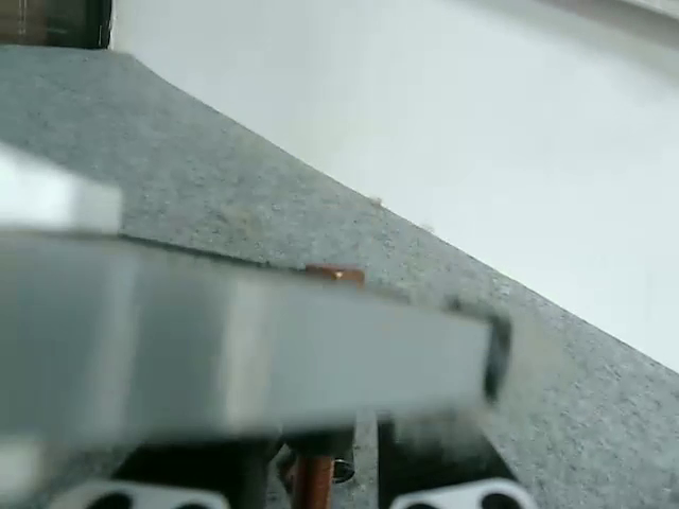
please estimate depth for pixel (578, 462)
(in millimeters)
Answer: 282 millimeters
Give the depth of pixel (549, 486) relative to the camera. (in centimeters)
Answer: 26.2 centimeters
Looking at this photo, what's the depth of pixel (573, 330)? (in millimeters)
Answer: 407 millimeters
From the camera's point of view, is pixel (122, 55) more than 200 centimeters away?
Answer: no
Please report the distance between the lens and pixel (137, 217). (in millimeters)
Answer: 352 millimeters
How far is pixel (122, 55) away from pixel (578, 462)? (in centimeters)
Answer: 69.3 centimeters
